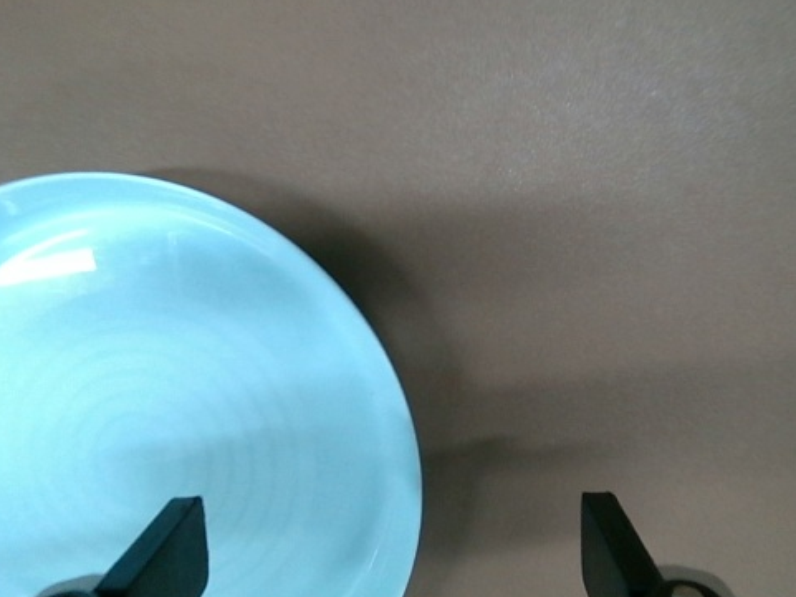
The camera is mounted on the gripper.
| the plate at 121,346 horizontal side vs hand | left |
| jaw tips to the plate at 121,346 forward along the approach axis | 0.045 m |
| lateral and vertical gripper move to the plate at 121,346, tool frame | left 0.089 m and up 0.032 m |
